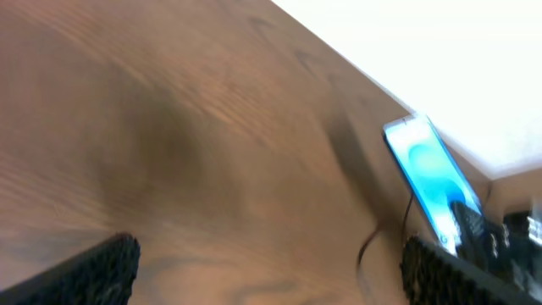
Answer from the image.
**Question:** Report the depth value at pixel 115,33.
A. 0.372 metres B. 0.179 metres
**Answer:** A

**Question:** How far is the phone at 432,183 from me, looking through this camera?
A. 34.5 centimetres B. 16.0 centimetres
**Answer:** A

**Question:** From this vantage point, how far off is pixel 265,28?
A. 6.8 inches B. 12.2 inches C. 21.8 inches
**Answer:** C

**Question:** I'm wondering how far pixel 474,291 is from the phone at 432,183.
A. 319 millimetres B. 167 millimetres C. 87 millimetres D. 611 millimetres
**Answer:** A

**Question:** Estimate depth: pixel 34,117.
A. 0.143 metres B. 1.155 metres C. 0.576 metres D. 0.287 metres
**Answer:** D

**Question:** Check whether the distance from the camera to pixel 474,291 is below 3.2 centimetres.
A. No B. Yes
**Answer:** A

